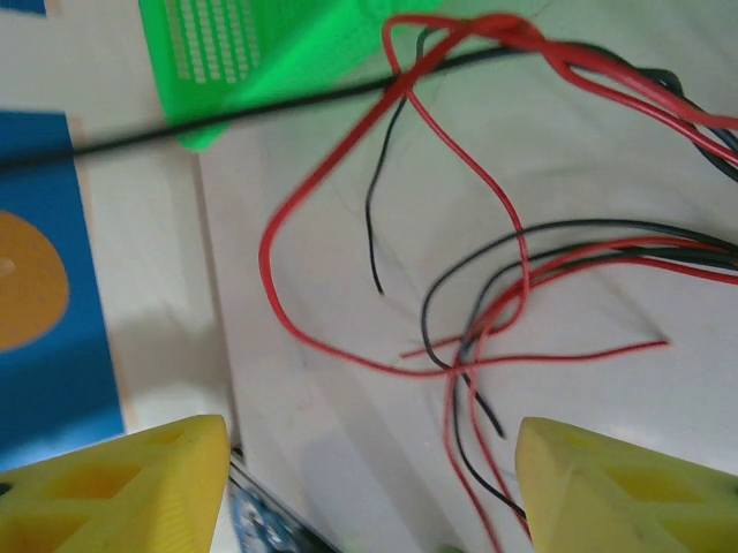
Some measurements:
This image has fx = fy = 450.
Q1. Pick the farther one: pixel 398,151 or pixel 729,350.
A1. pixel 398,151

Q2. How far into the scene is pixel 514,101, counting from the camera? Report lengths in metres.
A2. 0.230

Q3. distance camera pixel 504,127
Report lengths in metres.
A3. 0.237

Q4. Out of pixel 427,341 and pixel 614,312, which one is the farther away?
A4. pixel 427,341

